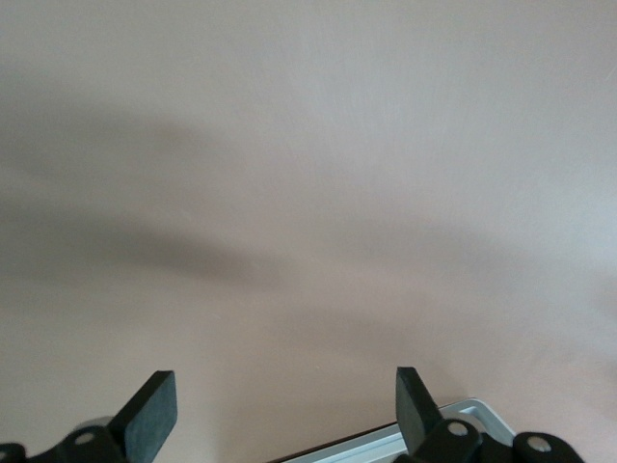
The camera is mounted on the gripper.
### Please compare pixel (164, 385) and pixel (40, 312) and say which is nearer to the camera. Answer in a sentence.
Looking at pixel (164, 385) and pixel (40, 312), what sits nearer the lens is pixel (164, 385).

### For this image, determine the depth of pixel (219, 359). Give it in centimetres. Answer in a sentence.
The z-distance from the camera to pixel (219, 359) is 31.0 cm.

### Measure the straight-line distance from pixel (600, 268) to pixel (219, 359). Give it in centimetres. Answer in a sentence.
The segment joining pixel (600, 268) and pixel (219, 359) has a length of 38.9 cm.

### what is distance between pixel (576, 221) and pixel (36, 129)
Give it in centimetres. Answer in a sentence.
From pixel (576, 221) to pixel (36, 129) it is 44.3 cm.

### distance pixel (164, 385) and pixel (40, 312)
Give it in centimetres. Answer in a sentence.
A string stretched from pixel (164, 385) to pixel (40, 312) would measure 18.5 cm.

